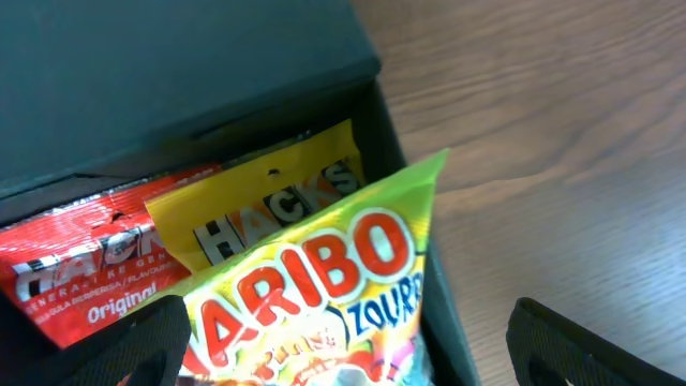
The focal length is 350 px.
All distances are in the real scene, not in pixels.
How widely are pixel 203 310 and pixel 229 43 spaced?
4.04 inches

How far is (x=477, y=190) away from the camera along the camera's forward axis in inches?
9.25

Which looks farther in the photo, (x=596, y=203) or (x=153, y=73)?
(x=596, y=203)

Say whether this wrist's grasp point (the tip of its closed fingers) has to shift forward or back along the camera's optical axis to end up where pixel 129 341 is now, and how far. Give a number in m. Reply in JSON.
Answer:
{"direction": "back", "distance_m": 0.020}

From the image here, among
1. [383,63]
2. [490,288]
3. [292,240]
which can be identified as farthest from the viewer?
[490,288]

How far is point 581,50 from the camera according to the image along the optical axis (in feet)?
0.797

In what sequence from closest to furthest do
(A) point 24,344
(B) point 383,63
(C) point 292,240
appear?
(C) point 292,240, (A) point 24,344, (B) point 383,63

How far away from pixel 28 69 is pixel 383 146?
0.473ft

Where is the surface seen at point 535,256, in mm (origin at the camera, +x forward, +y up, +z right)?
(246, -45, 135)

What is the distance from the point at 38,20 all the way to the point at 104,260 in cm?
10.6

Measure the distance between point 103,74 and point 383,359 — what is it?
15.7 cm

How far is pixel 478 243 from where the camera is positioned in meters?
0.237

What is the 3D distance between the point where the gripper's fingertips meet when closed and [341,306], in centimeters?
3.5

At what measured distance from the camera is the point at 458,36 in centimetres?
22.6

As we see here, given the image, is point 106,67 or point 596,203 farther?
point 596,203

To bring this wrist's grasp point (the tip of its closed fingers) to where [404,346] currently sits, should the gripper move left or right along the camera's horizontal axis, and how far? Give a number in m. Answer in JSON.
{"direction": "right", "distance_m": 0.025}

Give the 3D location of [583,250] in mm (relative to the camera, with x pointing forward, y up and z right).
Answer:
(253, -41, 174)

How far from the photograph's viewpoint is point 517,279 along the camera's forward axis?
24.4cm

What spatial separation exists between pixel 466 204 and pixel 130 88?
0.652 feet

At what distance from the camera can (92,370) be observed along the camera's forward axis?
0.065 meters

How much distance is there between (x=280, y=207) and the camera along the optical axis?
18.1cm

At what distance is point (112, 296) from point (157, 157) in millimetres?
71

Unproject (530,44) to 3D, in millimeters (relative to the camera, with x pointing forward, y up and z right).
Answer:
(236, 102, 126)

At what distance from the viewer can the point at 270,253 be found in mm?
124

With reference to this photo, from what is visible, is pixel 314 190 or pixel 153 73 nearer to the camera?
pixel 153 73

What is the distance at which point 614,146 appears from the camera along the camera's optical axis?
25.2 cm

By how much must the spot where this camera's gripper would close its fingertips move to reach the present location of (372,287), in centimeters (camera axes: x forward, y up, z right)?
(3.5, -0.1, 1.1)
